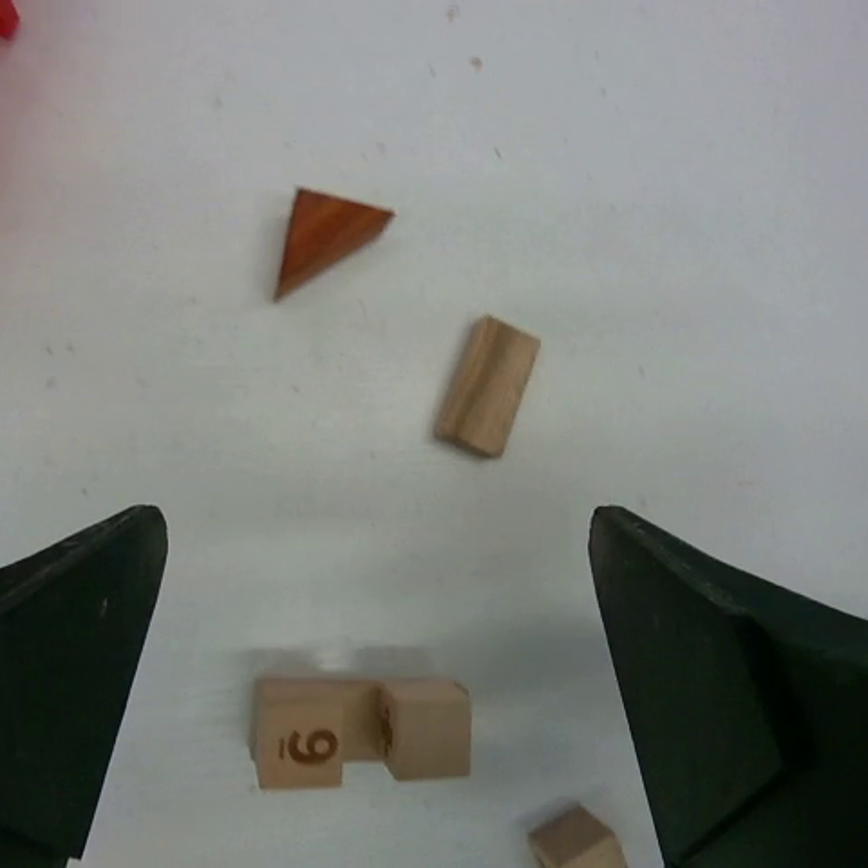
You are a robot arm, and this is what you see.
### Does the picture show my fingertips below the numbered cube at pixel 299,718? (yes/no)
no

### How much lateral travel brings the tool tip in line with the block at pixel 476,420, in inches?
right: 1.5 in

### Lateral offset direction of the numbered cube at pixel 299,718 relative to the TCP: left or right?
left

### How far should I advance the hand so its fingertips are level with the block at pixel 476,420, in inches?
5.3 in

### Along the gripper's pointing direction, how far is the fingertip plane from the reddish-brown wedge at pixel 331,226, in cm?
17.6 cm

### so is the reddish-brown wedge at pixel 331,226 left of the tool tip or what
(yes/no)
yes

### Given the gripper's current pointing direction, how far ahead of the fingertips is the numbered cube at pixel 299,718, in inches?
0.5 in

